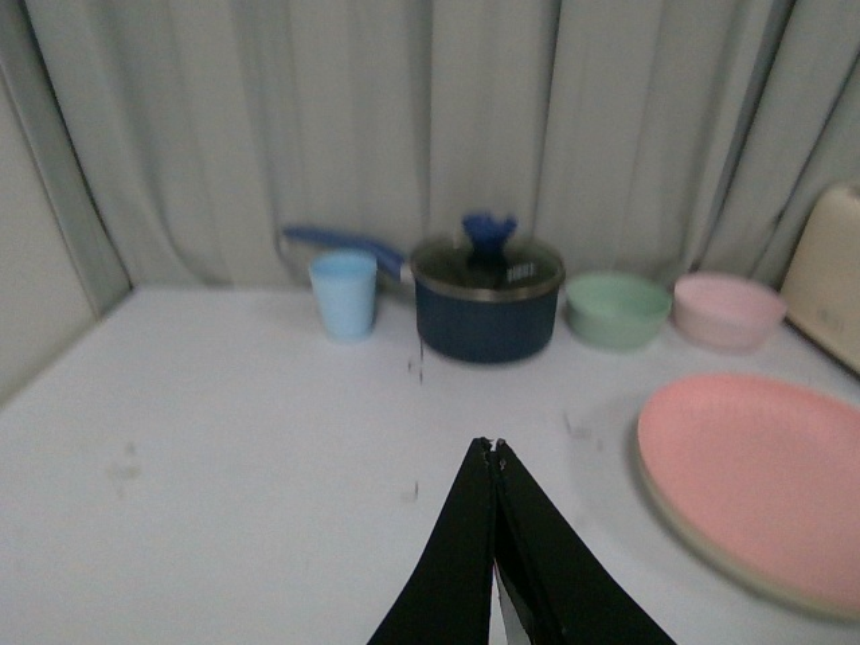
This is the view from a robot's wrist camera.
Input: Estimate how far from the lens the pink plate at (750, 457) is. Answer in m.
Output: 0.446 m.
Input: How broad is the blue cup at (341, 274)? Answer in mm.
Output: 65 mm.
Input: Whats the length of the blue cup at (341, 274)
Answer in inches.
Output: 4.2 in.
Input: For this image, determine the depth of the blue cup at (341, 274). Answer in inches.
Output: 24.9 in.
